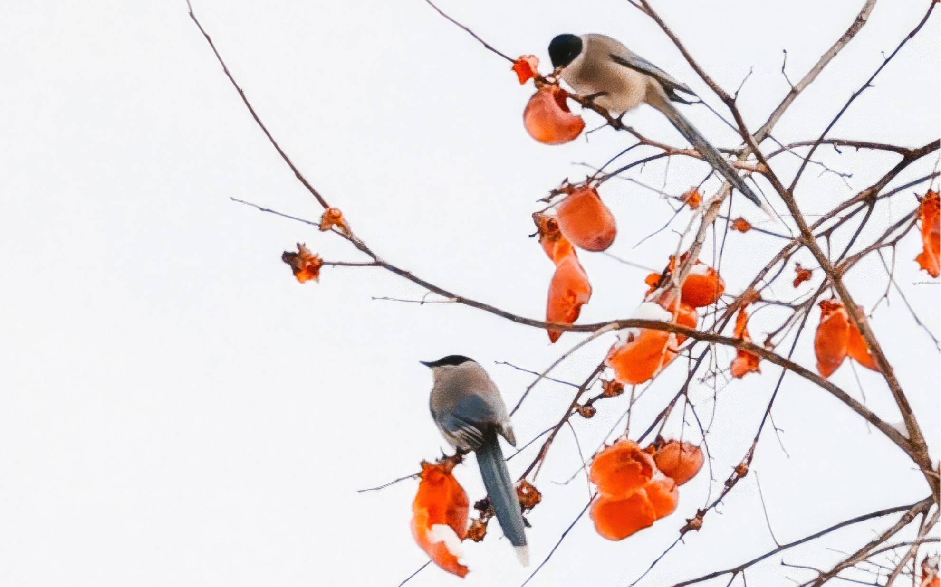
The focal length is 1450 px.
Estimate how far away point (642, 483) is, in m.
1.65
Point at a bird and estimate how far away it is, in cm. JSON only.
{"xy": [479, 434], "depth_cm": 187.3}
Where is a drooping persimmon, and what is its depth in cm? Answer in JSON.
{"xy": [440, 516], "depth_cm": 163.2}
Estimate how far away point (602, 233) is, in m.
1.78
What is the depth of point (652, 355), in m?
1.57
